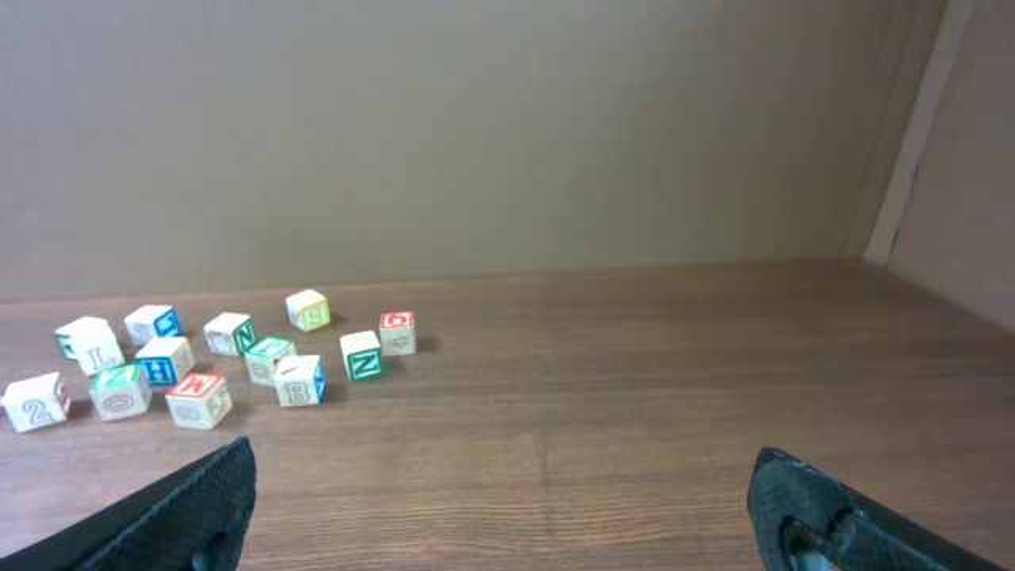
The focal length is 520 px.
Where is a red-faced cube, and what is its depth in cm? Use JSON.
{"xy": [199, 402], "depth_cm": 38.1}
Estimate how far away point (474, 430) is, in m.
0.384
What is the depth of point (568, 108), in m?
0.563
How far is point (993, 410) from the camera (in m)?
0.393
